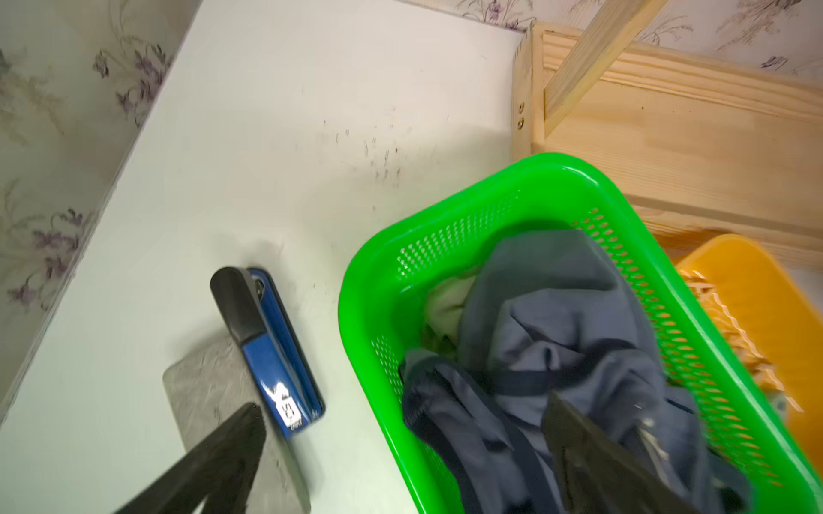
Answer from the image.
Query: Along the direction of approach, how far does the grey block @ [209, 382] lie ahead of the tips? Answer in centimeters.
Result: ~10.8 cm
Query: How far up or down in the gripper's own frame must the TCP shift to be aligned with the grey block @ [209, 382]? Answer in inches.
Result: 4.4 in down
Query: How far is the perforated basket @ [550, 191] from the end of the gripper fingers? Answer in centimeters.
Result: ~24.8 cm
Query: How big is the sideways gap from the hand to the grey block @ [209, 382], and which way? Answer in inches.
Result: 6.5 in left
